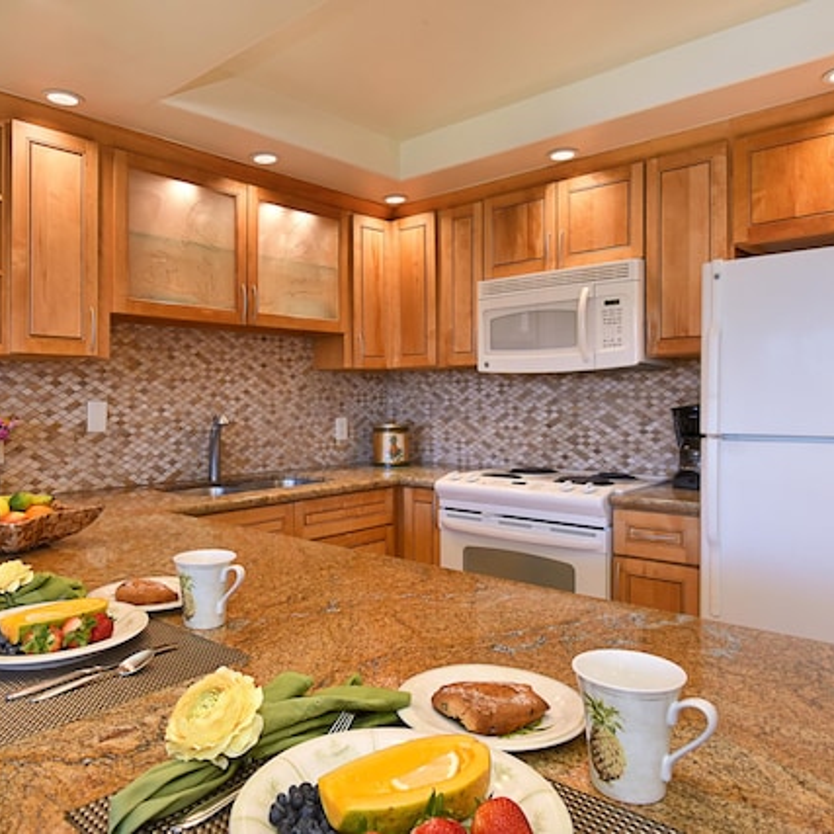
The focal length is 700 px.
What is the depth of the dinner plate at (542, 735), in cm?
78.4
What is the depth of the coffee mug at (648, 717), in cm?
63.0
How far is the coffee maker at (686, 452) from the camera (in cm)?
278.5
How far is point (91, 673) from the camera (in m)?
0.91
